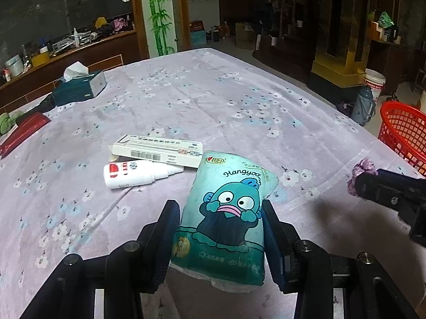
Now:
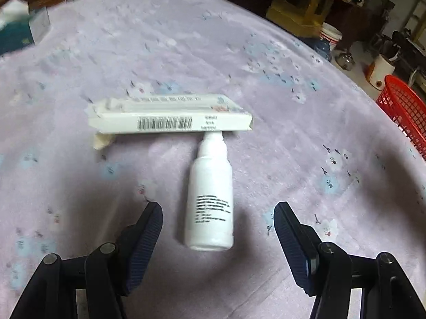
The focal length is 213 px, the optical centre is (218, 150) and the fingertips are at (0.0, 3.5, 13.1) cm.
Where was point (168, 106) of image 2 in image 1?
[153, 145]
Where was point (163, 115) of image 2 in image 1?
[144, 150]
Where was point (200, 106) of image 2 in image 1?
[171, 148]
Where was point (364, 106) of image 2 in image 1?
[346, 134]
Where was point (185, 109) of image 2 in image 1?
[160, 148]
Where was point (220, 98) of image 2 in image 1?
[194, 144]
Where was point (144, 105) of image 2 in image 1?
[140, 143]
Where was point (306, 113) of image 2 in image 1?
[275, 144]
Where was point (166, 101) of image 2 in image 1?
[156, 142]
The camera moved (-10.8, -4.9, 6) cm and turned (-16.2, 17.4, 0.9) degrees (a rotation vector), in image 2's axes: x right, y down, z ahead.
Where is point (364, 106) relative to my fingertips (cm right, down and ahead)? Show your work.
Match in image 1: (346, 134)
Lens distortion: too large to triangulate
Estimated depth: about 25.2 cm
Right of the camera: about 21.2 cm
Down from the camera: about -6.5 cm
Offset = (right, down, depth) - fingertips = (21.2, -6.5, 25.2) - (0.0, 3.5, 13.1) = (21.2, -10.0, 12.1) cm
If I closed now, would that point be between the fingertips? no
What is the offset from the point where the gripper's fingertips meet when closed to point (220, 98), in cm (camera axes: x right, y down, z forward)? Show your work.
Match in image 1: (194, 144)
Lens distortion: small
Without the rotation = (194, 144) rotated by (16.2, -17.4, -0.9) degrees = (120, 79)
Disparity in x = 120 - 220 = -100 px
Pixels from centre = 120 - 218 = -98 px
Depth = (focal length * move right - pixels from centre * move ahead) / disparity = (213 * (-10.8) - (-98) * 6) / (-100) = (-2300.4 - (-588)) / (-100) = -1712.4 / (-100) = 17.1 cm
Right of the camera = (x - centre x) * depth / focal length = (220 - 218) * 17.1 / 213 = 0.2 cm
Down from the camera = (y - centre y) * depth / focal length = (98 - 150) * 17.1 / 213 = -4.2 cm
Offset = (right, down, depth) - fingertips = (0.2, -4.2, 17.1) - (0.0, 3.5, 13.1) = (0.2, -7.7, 4.0) cm
If I closed now, would that point be between the fingertips? no
